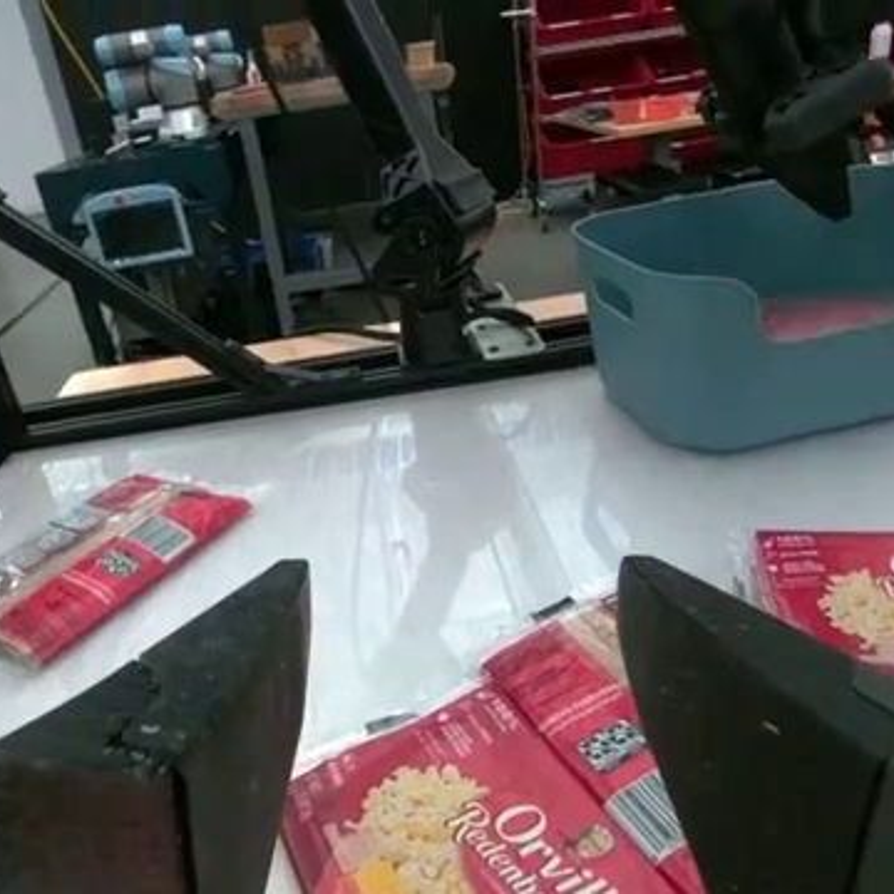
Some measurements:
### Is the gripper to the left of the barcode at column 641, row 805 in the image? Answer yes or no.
Yes

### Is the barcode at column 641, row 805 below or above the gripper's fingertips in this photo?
The barcode at column 641, row 805 appears below the gripper's fingertips in the photo.

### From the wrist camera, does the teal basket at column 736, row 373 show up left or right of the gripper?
The answer is right.

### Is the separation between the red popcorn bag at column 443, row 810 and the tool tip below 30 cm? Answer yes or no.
Yes

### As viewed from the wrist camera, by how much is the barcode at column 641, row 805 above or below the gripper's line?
Shift 15.4 cm down to line up.

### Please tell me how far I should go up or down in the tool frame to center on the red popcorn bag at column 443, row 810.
Move 16.2 cm down.

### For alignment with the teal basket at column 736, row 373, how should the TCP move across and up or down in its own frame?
Move 18.5 cm right and 6.1 cm down.

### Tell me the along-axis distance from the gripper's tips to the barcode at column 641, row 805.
About 11.8 cm.

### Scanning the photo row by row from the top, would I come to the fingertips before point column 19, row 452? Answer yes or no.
No.

